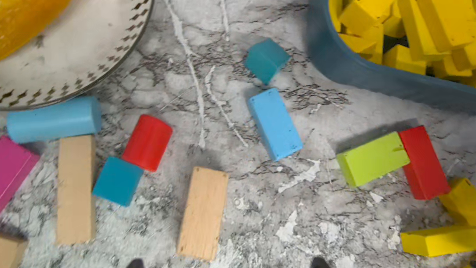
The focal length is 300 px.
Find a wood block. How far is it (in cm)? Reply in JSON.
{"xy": [209, 182], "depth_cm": 22.3}
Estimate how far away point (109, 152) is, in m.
0.246
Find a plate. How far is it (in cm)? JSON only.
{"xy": [91, 37], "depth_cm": 26.0}
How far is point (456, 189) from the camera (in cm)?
26.6
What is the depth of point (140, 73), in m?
0.266
